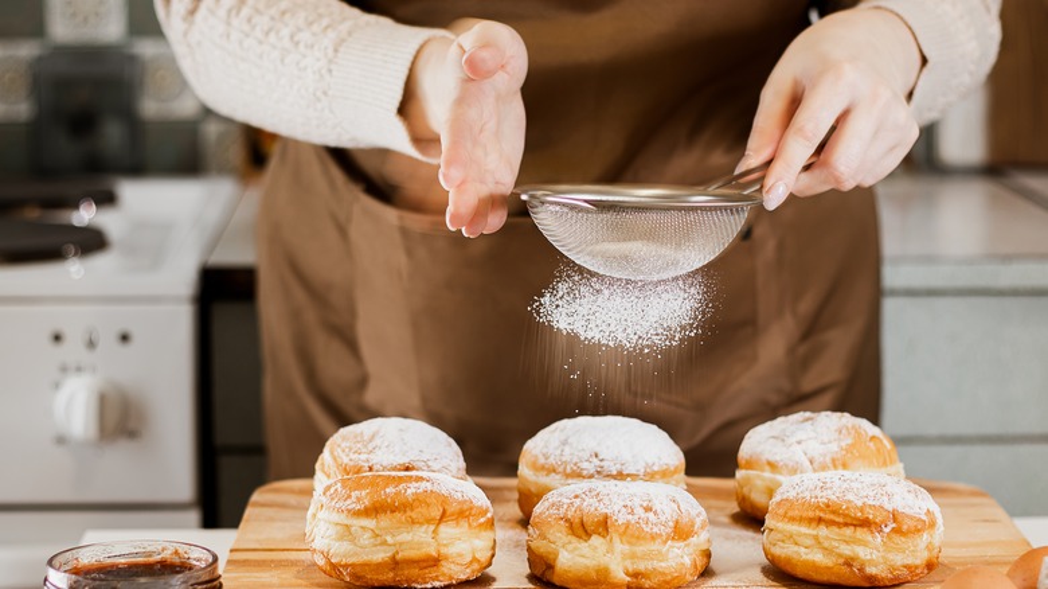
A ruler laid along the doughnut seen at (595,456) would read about 0.09 m.
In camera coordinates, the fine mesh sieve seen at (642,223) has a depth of 1.22 m.
